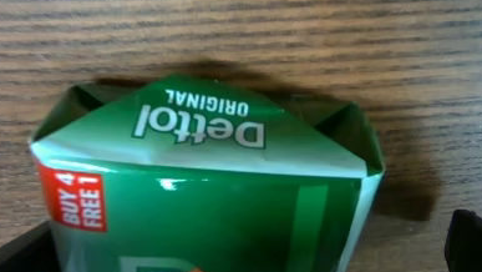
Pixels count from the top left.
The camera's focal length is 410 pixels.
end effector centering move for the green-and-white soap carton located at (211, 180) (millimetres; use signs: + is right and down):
-8, -32
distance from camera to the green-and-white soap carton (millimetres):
62
